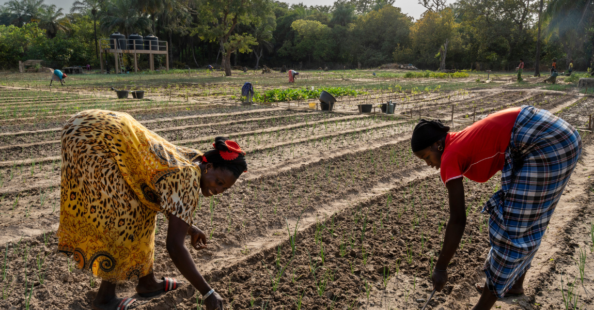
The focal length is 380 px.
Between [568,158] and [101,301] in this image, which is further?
[101,301]

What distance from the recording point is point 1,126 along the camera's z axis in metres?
7.38

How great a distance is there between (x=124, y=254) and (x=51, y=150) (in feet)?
15.6

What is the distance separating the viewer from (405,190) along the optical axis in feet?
14.6

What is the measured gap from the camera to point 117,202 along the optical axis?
73.9 inches

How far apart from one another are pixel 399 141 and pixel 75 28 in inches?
1692

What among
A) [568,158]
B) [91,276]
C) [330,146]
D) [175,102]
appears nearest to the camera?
[568,158]

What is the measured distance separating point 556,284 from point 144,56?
4170 centimetres

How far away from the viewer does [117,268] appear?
1.99 metres

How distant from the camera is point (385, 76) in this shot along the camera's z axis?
27.5 metres

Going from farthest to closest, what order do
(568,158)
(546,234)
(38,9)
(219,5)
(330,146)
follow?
(38,9) → (219,5) → (330,146) → (546,234) → (568,158)

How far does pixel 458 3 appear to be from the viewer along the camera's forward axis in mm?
44875

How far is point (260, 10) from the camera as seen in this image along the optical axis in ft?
82.6

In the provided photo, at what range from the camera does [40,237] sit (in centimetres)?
310

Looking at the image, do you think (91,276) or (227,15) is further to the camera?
(227,15)

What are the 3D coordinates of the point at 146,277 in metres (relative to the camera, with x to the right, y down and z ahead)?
(-0.93, 0.76, 2.39)

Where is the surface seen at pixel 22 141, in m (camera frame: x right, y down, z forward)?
(-4.50, -0.22, 6.30)

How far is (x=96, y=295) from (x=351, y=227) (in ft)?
6.89

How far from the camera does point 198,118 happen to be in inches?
338

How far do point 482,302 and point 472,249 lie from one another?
3.71 feet

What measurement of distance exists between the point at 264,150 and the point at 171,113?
4348 millimetres

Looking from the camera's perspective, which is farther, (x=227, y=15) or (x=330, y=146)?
(x=227, y=15)

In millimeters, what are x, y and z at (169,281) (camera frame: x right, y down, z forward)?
(-819, 809, 2463)
